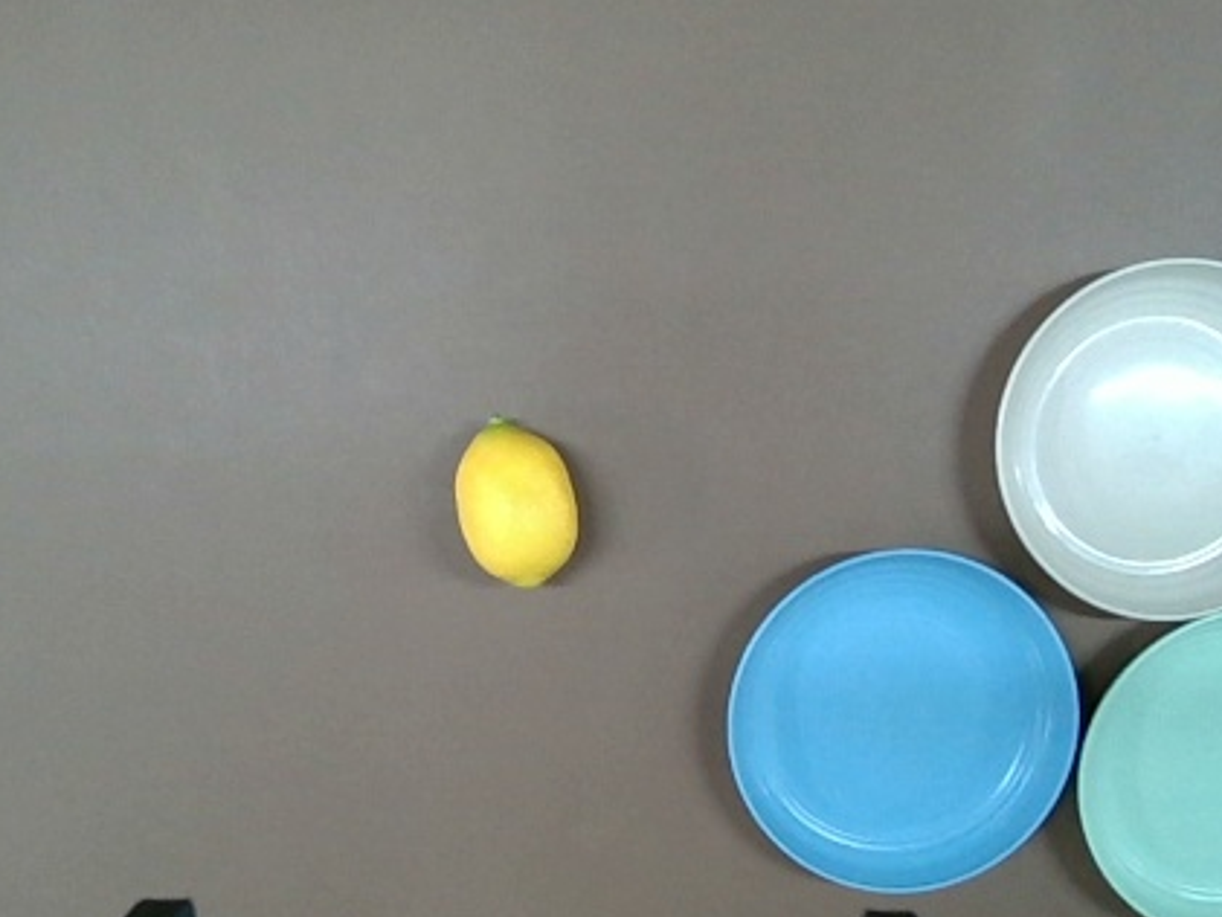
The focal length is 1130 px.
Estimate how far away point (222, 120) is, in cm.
61.9
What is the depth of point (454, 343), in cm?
63.3
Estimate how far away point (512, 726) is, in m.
0.66
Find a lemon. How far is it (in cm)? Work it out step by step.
Pixel: (518, 512)
Opposite edges: (516, 425), (516, 584)
Apparent span = 584 − 425 = 159 px
True span ≈ 8.5 cm
Distance from the camera = focal length × true span ÷ apparent span = 1130 × 8.5 ÷ 159 = 60.4 cm
